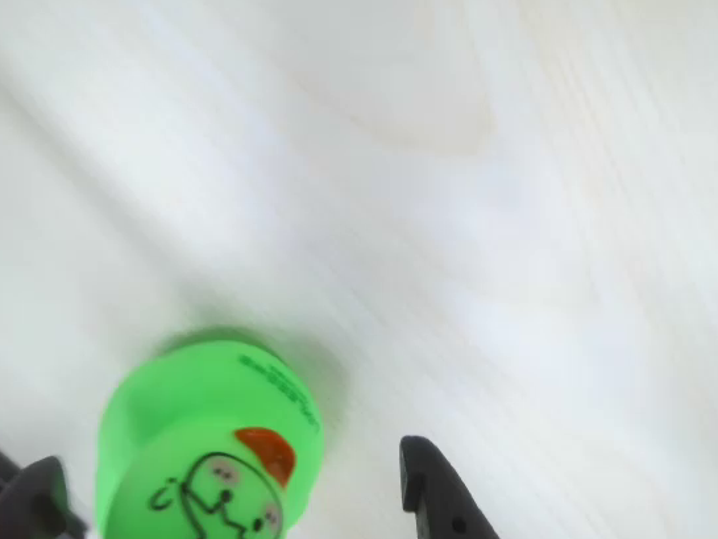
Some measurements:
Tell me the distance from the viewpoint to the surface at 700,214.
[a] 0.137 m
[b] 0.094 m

a

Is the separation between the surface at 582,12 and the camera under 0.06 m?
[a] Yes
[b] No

b

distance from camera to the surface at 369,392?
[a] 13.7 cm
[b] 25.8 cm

a

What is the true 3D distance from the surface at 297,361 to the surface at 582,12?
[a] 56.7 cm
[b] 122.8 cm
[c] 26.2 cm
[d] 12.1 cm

d

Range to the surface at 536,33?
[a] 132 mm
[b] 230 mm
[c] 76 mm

a

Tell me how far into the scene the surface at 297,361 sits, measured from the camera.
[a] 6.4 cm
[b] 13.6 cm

b

